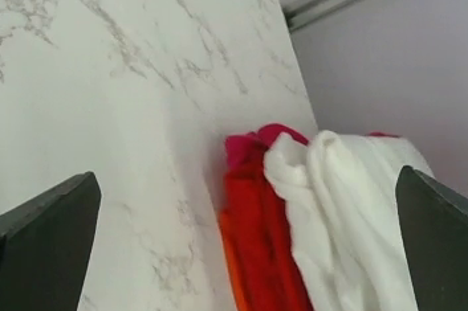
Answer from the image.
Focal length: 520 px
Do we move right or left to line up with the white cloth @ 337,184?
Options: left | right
right
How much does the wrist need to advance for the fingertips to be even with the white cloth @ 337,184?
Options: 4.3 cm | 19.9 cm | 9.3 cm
9.3 cm
